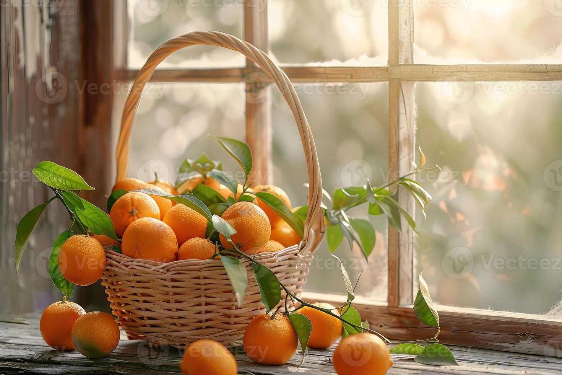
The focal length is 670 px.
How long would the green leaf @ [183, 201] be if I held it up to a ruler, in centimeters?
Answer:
About 9.8cm, I think.
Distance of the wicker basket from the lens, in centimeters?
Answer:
The wicker basket sits about 83.2cm away.
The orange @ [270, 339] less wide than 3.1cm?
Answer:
no
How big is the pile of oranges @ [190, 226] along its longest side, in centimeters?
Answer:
Best guess, 23.8cm.
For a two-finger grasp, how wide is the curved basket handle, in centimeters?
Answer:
My estimate is 25.3cm.
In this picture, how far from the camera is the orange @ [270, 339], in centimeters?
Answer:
83.1cm.
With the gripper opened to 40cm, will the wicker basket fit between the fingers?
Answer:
yes
